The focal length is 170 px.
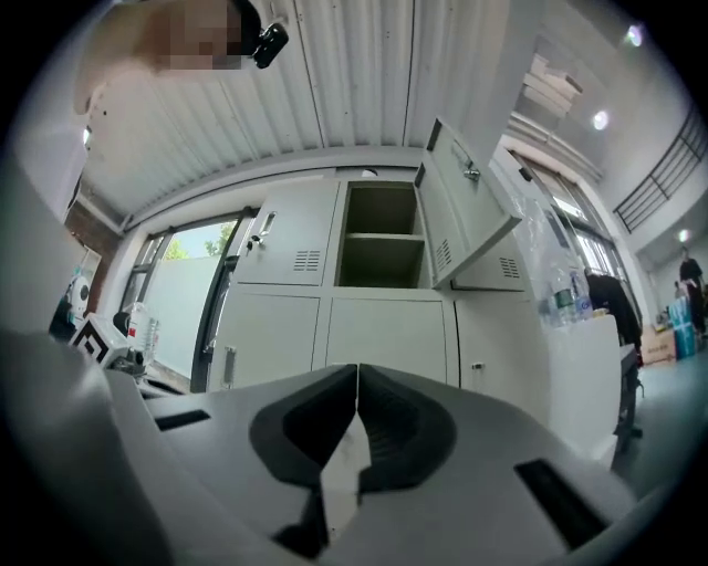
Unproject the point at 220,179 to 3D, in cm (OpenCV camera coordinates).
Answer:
(-146.2, -111.7, 133.3)

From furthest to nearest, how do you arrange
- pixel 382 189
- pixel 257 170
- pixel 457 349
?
pixel 257 170 → pixel 382 189 → pixel 457 349

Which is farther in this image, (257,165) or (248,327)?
(257,165)

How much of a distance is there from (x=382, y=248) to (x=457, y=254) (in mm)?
286

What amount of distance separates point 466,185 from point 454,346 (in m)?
0.35

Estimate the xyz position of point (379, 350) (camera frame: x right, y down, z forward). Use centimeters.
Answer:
(5.0, 14.4, 33.9)

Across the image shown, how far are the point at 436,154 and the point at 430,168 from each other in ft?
0.15

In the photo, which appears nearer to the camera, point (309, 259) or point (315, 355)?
point (315, 355)

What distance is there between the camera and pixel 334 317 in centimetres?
37.4

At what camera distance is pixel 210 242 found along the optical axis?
153.0 cm

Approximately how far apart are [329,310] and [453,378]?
315 millimetres

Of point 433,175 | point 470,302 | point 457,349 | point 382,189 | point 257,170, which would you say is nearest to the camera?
point 457,349

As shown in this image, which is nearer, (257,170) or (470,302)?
(470,302)

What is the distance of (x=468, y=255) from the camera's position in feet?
0.90

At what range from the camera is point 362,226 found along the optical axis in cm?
75.7

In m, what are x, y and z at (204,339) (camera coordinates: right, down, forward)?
(-1.248, 0.465, 1.049)

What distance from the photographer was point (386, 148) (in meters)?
1.25

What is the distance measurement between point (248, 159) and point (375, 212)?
67.60 inches

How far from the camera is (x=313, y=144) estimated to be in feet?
4.17

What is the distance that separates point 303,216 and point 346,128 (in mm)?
1284

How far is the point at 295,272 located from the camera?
0.43 m

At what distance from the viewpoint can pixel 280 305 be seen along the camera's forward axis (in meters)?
0.39

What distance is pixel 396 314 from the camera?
36.7 centimetres
